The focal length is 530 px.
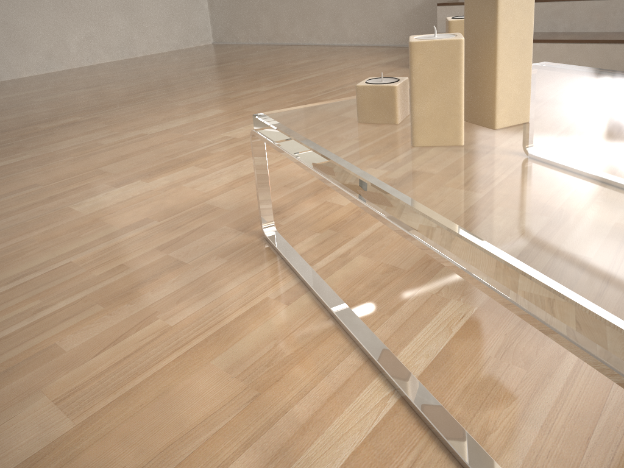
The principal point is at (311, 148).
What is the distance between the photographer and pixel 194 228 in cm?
110

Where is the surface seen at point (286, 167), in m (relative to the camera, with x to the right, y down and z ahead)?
(-0.07, 0.05, 1.42)

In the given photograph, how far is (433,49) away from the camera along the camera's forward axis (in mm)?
651

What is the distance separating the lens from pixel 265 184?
40.1 inches

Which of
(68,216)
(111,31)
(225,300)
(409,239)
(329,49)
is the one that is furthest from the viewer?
(111,31)

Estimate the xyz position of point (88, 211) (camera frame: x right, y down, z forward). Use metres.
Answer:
(-0.52, 0.15, 1.24)

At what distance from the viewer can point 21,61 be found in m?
3.62

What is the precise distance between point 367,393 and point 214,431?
0.18 m

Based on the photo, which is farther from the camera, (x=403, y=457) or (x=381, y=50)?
(x=381, y=50)

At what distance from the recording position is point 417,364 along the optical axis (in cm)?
67

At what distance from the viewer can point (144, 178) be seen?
143 centimetres

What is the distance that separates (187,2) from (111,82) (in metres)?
1.71

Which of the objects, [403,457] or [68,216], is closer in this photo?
[403,457]

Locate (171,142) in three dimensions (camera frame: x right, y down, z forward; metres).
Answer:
(-0.46, -0.02, 1.75)

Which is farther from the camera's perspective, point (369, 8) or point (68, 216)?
point (369, 8)

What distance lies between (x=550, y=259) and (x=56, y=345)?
0.68 m

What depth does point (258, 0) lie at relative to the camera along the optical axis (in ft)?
14.1

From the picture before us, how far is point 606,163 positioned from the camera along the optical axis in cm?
59

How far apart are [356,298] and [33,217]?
2.71ft

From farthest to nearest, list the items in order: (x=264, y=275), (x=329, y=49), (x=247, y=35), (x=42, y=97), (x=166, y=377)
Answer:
1. (x=247, y=35)
2. (x=329, y=49)
3. (x=42, y=97)
4. (x=264, y=275)
5. (x=166, y=377)

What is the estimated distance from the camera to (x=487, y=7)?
0.70 metres

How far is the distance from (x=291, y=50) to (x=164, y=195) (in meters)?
2.66

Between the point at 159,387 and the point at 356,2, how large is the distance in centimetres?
335
